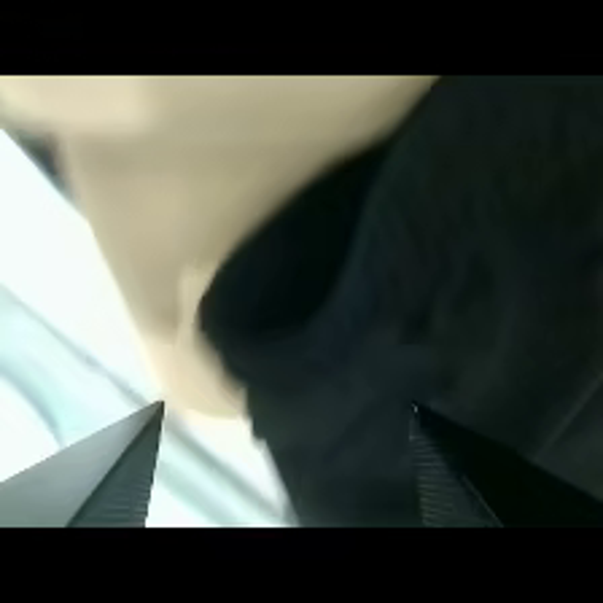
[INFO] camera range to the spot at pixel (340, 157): 16.0 centimeters
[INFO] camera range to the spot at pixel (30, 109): 13.6 centimeters
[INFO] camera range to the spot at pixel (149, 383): 21.3 centimeters
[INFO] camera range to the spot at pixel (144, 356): 20.1 centimeters
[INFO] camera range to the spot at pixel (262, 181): 16.0 centimeters
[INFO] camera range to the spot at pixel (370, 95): 14.9 centimeters
